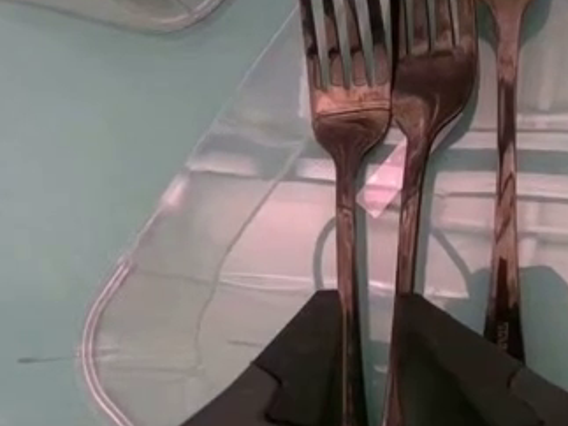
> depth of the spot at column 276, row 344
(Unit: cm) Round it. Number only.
8
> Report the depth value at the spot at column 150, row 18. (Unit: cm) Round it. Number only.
20
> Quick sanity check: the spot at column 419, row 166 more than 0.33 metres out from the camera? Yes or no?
no
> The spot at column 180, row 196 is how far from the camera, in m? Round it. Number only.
0.19
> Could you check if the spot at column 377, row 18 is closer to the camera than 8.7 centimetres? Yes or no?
no
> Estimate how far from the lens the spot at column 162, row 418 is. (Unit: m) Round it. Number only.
0.18
